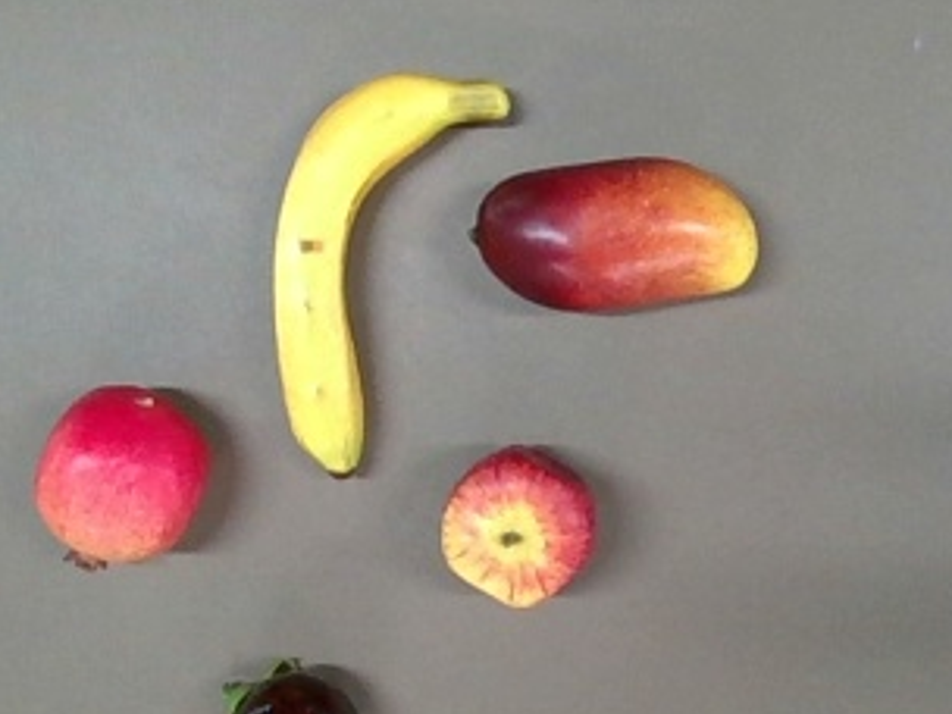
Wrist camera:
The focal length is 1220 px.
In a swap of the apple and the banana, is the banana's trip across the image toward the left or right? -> right
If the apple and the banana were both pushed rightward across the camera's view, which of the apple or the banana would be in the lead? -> the apple
